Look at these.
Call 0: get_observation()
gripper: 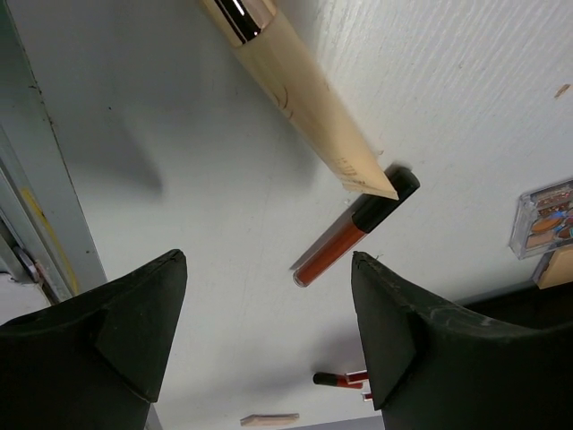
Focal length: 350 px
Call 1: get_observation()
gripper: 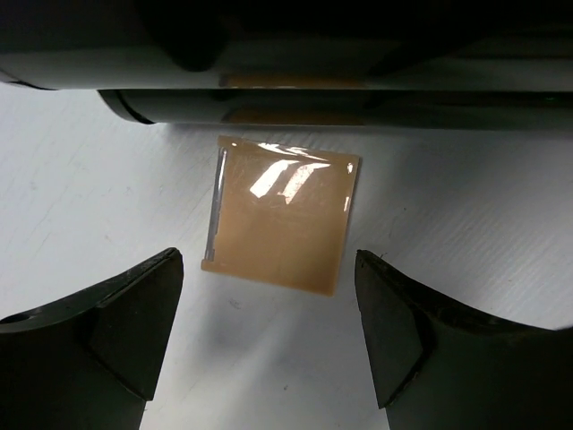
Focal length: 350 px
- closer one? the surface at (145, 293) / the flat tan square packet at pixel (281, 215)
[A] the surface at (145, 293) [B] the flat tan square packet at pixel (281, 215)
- [A]
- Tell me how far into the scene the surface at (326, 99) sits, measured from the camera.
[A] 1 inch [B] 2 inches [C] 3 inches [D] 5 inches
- [D]
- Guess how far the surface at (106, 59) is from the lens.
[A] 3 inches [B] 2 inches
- [A]
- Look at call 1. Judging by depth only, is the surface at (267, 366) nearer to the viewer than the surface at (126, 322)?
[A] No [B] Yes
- [A]
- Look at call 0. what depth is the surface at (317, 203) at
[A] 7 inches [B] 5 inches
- [A]
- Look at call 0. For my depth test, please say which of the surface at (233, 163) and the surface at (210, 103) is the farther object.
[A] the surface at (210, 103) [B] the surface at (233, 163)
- [B]
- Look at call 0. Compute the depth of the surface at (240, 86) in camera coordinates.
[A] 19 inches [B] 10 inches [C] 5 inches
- [C]
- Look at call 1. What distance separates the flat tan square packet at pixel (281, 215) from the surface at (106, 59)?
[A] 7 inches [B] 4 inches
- [B]
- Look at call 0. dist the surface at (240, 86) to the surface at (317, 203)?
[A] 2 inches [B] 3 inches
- [B]
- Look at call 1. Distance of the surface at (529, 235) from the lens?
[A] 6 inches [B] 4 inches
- [A]
